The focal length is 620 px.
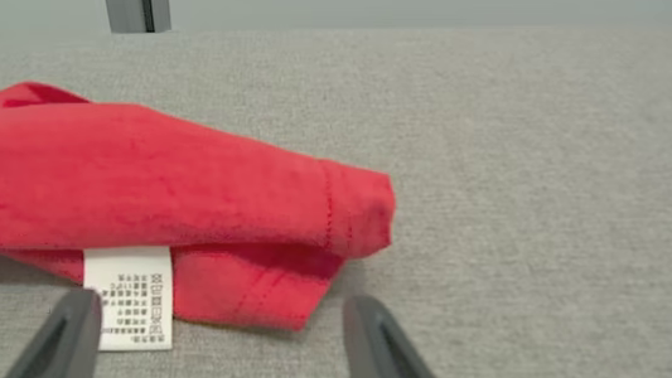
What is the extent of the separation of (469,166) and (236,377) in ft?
0.43

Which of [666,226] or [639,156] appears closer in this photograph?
[666,226]

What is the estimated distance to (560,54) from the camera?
0.35 metres

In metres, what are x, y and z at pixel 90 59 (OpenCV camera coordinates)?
(-0.129, -0.069, 0.320)

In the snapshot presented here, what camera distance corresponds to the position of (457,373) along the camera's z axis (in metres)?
0.17

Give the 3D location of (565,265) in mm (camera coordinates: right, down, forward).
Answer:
(70, 24, 205)

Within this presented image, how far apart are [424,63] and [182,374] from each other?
22.2cm

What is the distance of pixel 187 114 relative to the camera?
0.27 metres

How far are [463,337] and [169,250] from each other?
0.09 meters

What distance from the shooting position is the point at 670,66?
1.138ft

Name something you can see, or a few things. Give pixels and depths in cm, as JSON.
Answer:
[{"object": "care label", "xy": [130, 297], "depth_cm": 16.4}, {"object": "red hem", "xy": [257, 301], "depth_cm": 16.2}]

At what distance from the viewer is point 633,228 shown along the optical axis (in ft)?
0.74

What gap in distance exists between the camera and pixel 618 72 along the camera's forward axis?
1.095ft

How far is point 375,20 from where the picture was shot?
67.5cm

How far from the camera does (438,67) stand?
32.6 cm

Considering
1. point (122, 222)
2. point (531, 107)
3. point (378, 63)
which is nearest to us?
point (122, 222)

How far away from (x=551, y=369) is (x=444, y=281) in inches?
1.53

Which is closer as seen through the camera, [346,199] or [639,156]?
[346,199]
